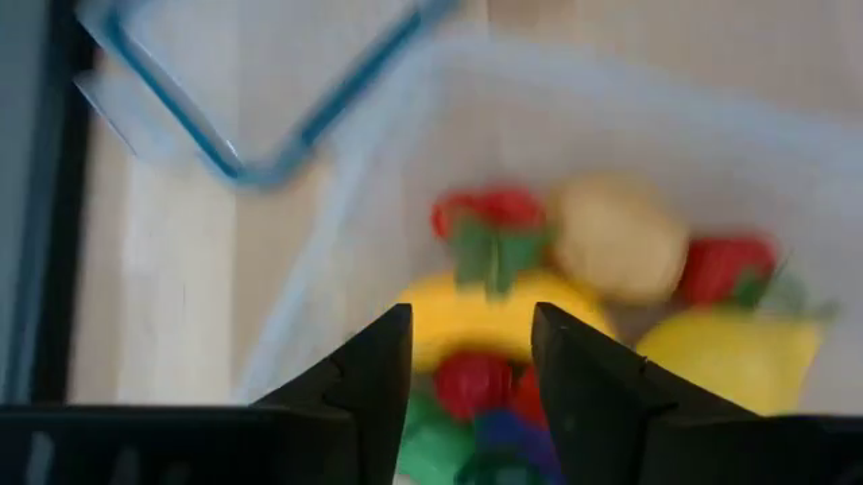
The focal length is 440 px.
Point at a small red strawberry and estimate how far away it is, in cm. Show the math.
Pixel: (732, 257)
Edge pixels: (725, 237), (729, 298)
Size in pixels = √((729 − 725)² + (298 − 237)²) = 61 px
Physical size ≈ 2.0 cm
Depth = focal length × physical size / size in pixels = 440 × 2.0 / 61 = 14.4 cm
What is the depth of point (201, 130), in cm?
23.1
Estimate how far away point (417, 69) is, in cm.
21.2
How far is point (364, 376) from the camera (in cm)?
6.8
